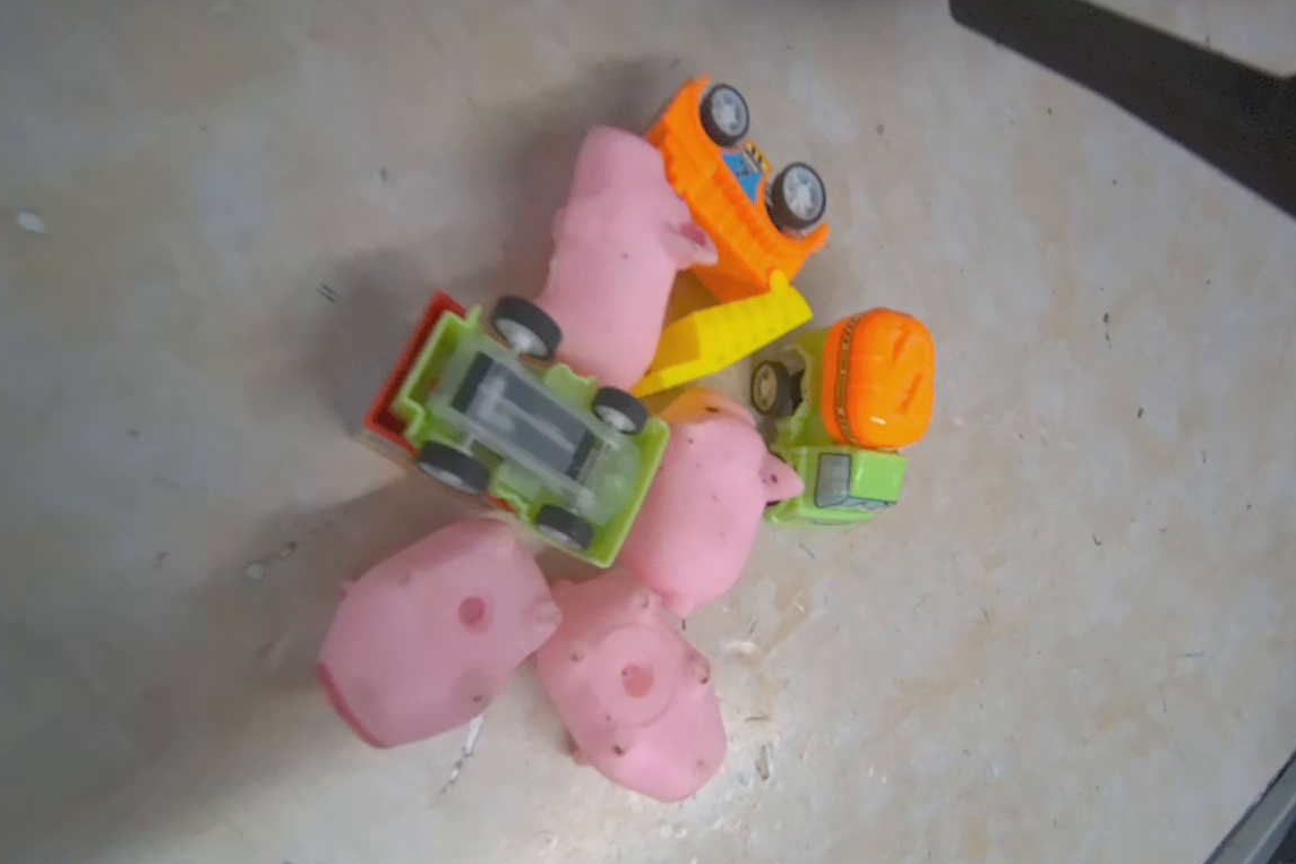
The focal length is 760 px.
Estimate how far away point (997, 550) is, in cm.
24.0
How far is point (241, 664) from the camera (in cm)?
13.9
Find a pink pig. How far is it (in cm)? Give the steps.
Pixel: (631, 239)
Edges: (583, 373), (664, 164)
Size in the image = √((664 - 583)² + (373 - 164)²) = 224 px
Real size ≈ 4.1 cm
Distance from the camera = focal length · real size / size in the image = 760 · 4.1 / 224 = 13.9 cm
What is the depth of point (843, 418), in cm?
17.0
